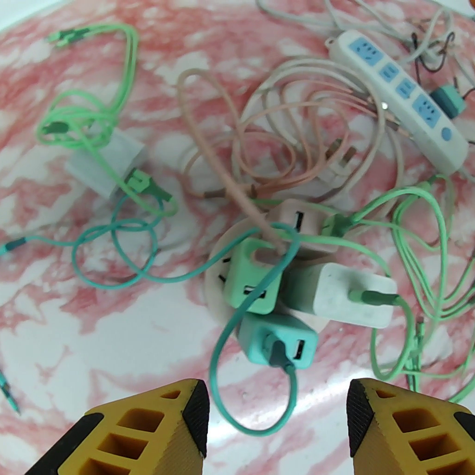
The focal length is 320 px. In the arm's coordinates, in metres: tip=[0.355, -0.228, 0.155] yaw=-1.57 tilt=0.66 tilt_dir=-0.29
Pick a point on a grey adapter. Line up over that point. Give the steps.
Grey adapter: pixel (93, 170)
Where the gripper would land: (218, 326)
Gap right in the image ≈ -0.100 m
Gap up in the image ≈ 0.111 m
Image right, in the arm's axes = (cos(yaw), sin(yaw)) = (cos(-1.57), sin(-1.57)) = (0.001, -1.000)
Image up, in the arm's axes = (-sin(yaw), cos(yaw)) = (1.000, 0.001)
Move = gap right × image right + gap up × image up = -0.100 × (0.001, -1.000) + 0.111 × (1.000, 0.001) = (0.111, 0.100) m
Goal = tip + move = (0.355, -0.228) + (0.111, 0.100) = (0.466, -0.128) m
Distance to move = √(0.111² + 0.100²) = 0.149 m
Lined up before the move (within 0.02 m)? 0.149 ≥ 0.02, so no
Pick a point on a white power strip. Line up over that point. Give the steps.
White power strip: pixel (401, 92)
Where the gripper would land: (218, 326)
Gap right in the image ≈ 0.170 m
Gap up in the image ≈ 0.222 m
Image right, in the arm's axes = (cos(yaw), sin(yaw)) = (cos(-1.57), sin(-1.57)) = (0.001, -1.000)
Image up, in the arm's axes = (-sin(yaw), cos(yaw)) = (1.000, 0.001)
Move = gap right × image right + gap up × image up = 0.170 × (0.001, -1.000) + 0.222 × (1.000, 0.001) = (0.222, -0.170) m
Goal = tip + move = (0.355, -0.228) + (0.222, -0.170) = (0.577, -0.398) m
Distance to move = √(0.222² + (-0.170)²) = 0.280 m
Lined up before the move (within 0.02 m)? 0.280 ≥ 0.02, so no
